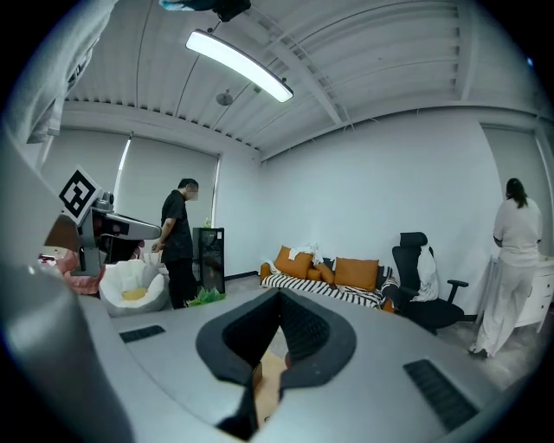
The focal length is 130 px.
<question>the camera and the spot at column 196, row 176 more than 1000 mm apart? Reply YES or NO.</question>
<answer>YES</answer>
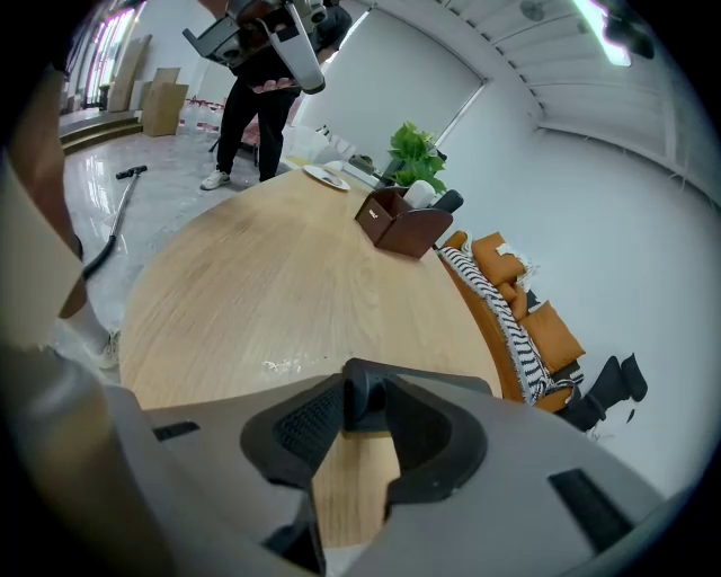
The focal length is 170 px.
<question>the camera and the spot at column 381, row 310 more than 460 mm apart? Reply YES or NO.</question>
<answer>NO</answer>
